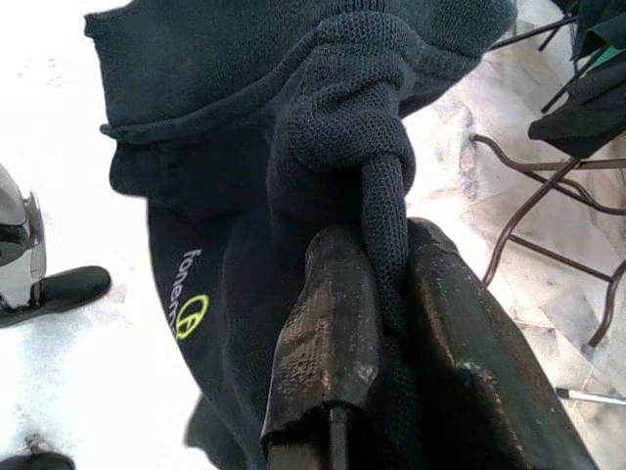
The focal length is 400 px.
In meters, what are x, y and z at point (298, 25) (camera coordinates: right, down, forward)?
(-0.003, -0.058, 0.112)

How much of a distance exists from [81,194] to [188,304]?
0.664 m

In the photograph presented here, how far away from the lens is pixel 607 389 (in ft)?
3.446

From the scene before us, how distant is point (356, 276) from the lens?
66 mm

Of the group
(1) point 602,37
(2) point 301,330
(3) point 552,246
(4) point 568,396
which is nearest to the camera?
(2) point 301,330

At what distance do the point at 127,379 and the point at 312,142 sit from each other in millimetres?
696

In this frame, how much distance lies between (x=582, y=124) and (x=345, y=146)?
2.196ft

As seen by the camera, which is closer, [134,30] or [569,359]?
[134,30]

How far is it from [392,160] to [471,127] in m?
1.294

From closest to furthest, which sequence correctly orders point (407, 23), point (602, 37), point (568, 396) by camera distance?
point (407, 23), point (602, 37), point (568, 396)

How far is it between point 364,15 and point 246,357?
9.0 cm

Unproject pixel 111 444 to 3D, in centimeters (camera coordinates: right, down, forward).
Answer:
(-30.1, 32.1, 60.3)

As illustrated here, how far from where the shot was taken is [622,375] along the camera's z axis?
43.08 inches

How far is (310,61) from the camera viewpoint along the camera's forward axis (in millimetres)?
91

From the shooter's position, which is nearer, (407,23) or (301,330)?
(301,330)

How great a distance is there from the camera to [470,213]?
42.95 inches

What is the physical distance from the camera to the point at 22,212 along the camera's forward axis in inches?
14.88

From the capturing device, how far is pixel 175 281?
0.633ft

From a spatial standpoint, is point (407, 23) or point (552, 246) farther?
point (552, 246)

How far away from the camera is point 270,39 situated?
124 mm

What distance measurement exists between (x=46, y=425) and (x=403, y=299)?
70.0 cm

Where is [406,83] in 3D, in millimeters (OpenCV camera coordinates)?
(22, -35, 92)

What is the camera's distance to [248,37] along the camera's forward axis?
13.0 cm
